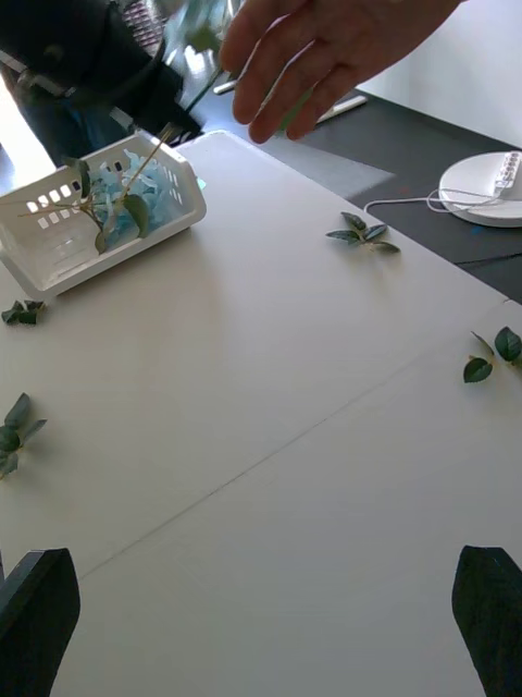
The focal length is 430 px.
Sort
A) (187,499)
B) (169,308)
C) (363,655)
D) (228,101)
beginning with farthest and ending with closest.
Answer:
(228,101)
(169,308)
(187,499)
(363,655)

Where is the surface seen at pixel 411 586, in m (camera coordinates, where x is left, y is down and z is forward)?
(-0.148, 0.224, 0.402)

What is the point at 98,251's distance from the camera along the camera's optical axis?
0.851 m

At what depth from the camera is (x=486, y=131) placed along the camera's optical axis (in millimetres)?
2235

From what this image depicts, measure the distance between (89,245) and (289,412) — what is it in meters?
0.590

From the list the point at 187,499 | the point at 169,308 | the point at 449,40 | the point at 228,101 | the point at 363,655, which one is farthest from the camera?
the point at 228,101

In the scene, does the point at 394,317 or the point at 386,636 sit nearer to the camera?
the point at 386,636

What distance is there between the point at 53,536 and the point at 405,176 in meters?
2.276

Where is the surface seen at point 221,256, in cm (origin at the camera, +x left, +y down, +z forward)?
(6.3, -17.1, 78.4)

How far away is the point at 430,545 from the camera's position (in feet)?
1.383

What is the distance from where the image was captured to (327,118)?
280.1 centimetres

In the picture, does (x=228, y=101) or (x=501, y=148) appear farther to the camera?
(x=228, y=101)

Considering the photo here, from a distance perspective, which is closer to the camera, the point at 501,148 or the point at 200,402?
the point at 200,402

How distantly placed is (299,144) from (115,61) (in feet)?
8.441

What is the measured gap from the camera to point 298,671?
376mm

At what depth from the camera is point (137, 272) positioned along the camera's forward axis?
80.0cm

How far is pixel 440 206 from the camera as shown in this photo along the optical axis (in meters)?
1.991

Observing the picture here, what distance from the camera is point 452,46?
2.153m

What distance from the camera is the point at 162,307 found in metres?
0.723

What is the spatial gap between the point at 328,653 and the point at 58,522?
336 millimetres

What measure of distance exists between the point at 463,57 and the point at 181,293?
2296 millimetres

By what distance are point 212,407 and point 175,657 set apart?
27.6 centimetres

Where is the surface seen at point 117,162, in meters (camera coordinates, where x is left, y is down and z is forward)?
(0.306, -0.417, 0.946)
